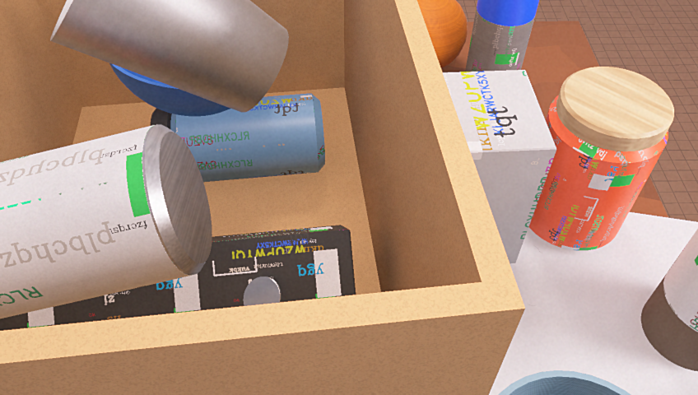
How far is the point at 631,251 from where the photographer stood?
1.491 feet

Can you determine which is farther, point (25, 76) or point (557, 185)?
point (25, 76)

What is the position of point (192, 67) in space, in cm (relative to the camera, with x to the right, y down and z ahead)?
(-8.7, -7.2, 34.0)

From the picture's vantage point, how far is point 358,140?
0.489 m

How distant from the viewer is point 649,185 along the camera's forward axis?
500 mm

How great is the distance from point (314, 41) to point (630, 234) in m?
0.302

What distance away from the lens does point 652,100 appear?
386mm

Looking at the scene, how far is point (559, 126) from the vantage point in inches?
15.58

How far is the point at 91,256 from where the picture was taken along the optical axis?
236 mm

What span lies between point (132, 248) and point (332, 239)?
12.8 cm

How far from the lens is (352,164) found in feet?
1.670

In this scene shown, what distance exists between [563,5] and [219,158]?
6.770 ft

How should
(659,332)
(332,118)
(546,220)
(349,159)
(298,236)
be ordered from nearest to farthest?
(298,236)
(659,332)
(546,220)
(349,159)
(332,118)

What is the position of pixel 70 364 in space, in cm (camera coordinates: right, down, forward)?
(-7.5, 4.5, 16.4)

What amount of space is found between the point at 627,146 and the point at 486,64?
195mm

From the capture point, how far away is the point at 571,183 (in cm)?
40.4

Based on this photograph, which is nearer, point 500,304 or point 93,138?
point 500,304

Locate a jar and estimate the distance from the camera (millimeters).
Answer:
[599,155], 380 millimeters
